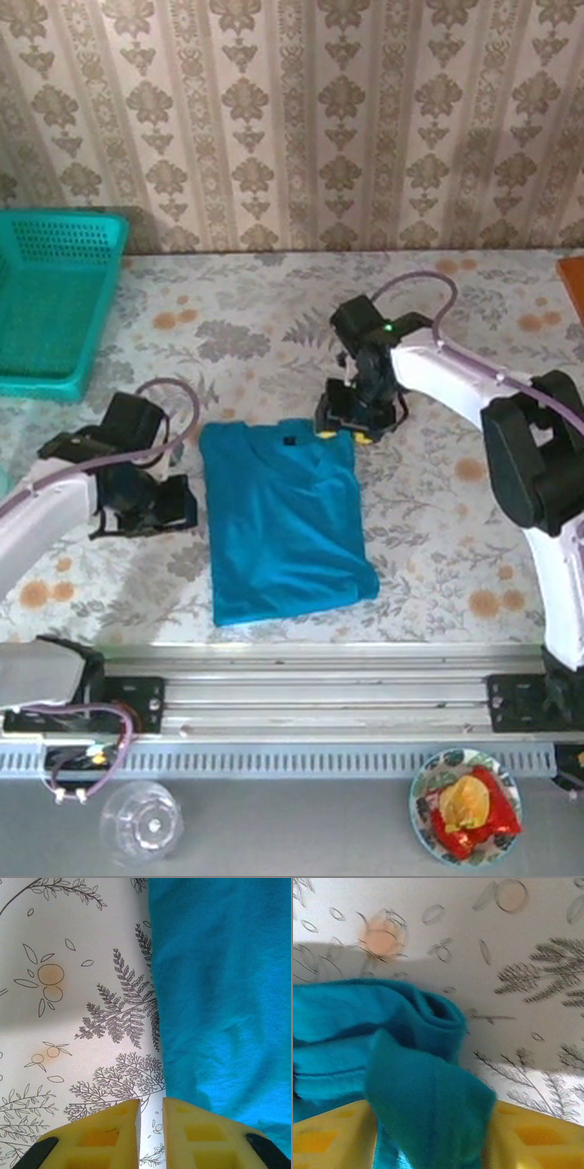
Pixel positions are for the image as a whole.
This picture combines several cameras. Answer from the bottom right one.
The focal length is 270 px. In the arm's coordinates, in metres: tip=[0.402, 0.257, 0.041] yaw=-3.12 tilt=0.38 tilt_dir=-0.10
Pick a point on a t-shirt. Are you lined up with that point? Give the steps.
T-shirt: pixel (429, 1099)
Where the gripper would land: (426, 1112)
Error right in the picture ≈ 0.004 m
Error up in the picture ≈ 0.015 m
Picture right, in the arm's axes = (cos(yaw), sin(yaw)) = (cos(-3.12), sin(-3.12)) = (-1.000, -0.022)
Picture up, in the arm's axes = (-sin(yaw), cos(yaw)) = (0.022, -1.000)
Move = error right * picture right + error up * picture up = 0.004 * (-1.000, -0.022) + 0.015 * (0.022, -1.000) = (-0.004, -0.015) m
Target = tip + move = (0.402, 0.257) + (-0.004, -0.015) = (0.398, 0.242) m
Length of the move = sqrt((-0.004)^2 + (-0.015)^2) = 0.016 m
Lined up (within 0.02 m)? 0.016 < 0.02, so yes
